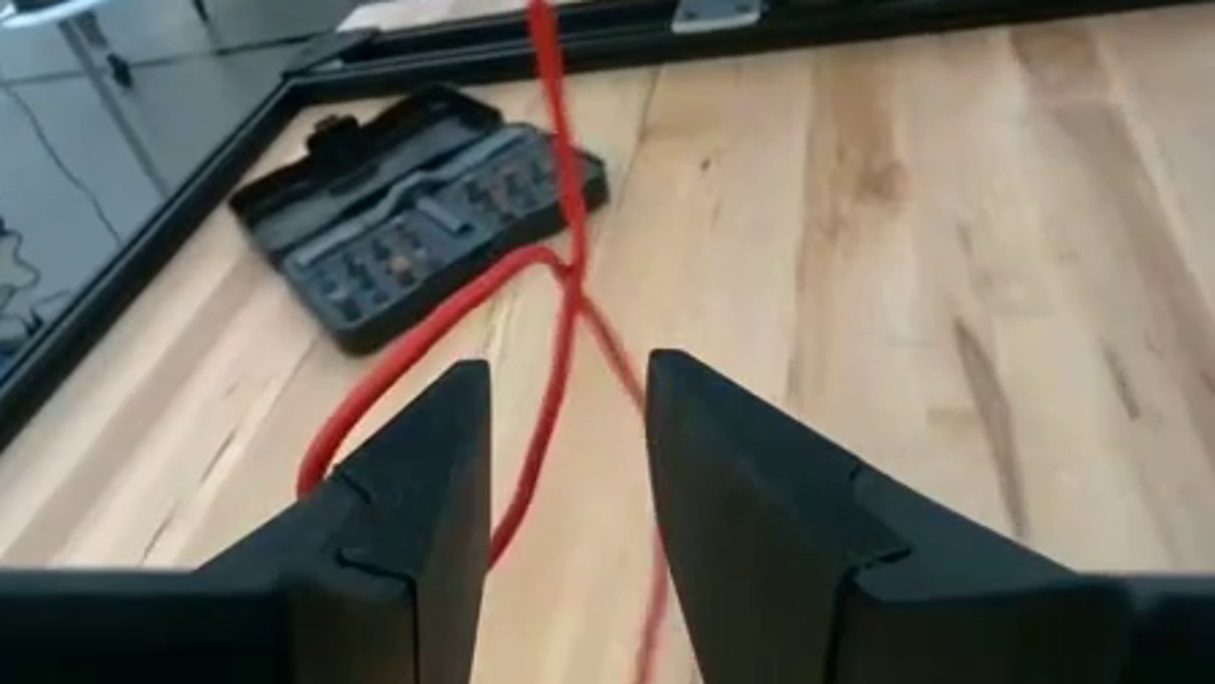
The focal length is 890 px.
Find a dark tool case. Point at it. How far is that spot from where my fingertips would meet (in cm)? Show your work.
Where the fingertips would meet: pixel (582, 394), depth ≈ 11.0 cm
Dark tool case: pixel (418, 192), depth ≈ 46.2 cm
Forward = object depth − fingertip depth = 46.2 − 11.0 = 35.2 cm
Right of the fingertips ≈ -5.3 cm
Down from the fingertips ≈ -4.4 cm
Total distance = √(forward² + right² + down²) = √(35.2² + (-5.3)² + (-4.4)²) = 35.9 cm
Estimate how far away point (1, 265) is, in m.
2.297
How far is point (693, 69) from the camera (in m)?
0.529
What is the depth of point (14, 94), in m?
3.493
